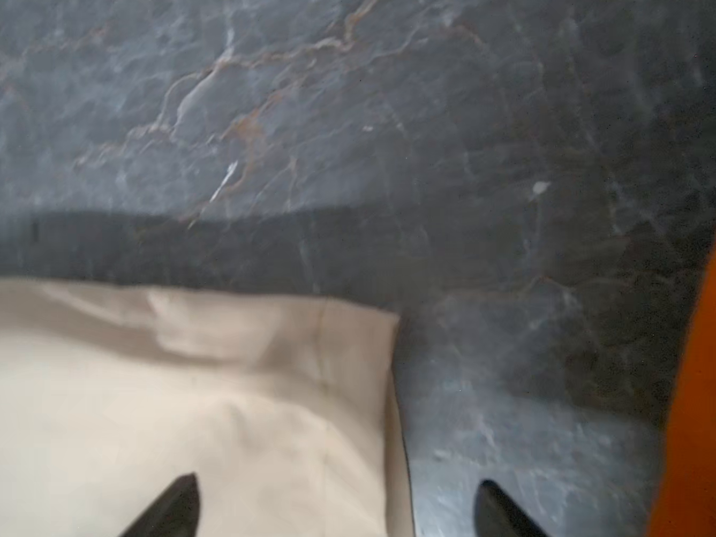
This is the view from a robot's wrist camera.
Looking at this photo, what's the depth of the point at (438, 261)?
12.3 centimetres.

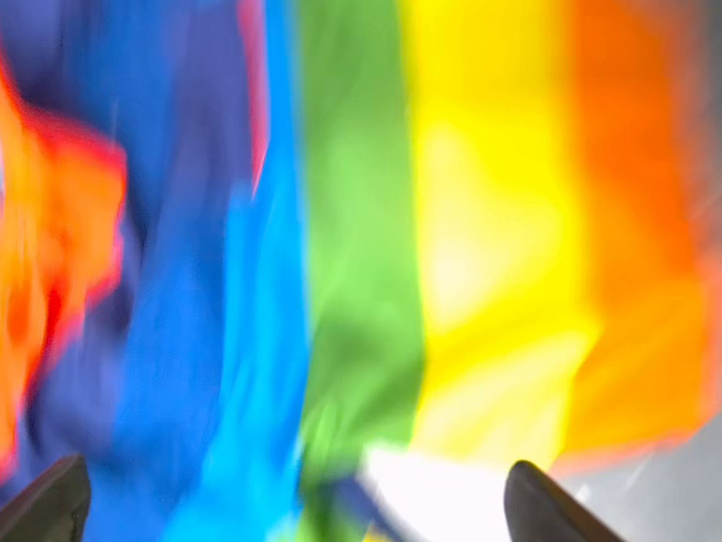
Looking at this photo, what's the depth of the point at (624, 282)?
22.7 centimetres.

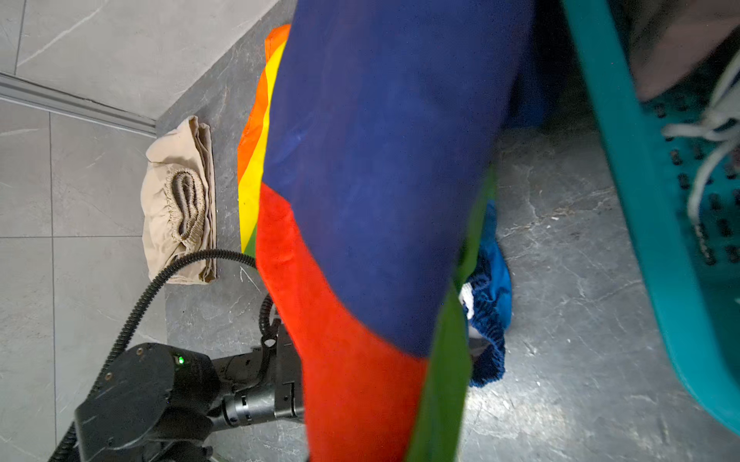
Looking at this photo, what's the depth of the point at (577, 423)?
19.8 centimetres.

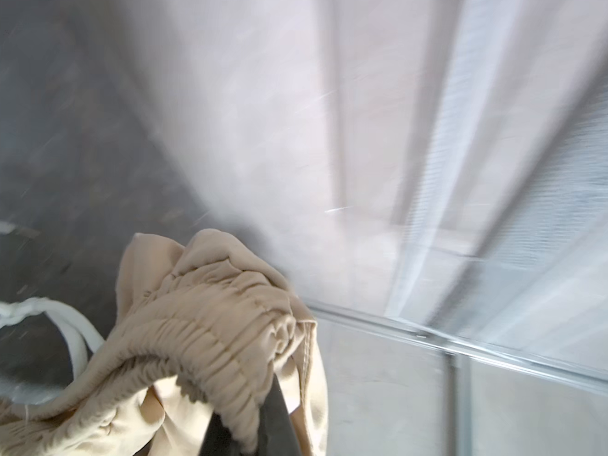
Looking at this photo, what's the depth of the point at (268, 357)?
7.5 centimetres.

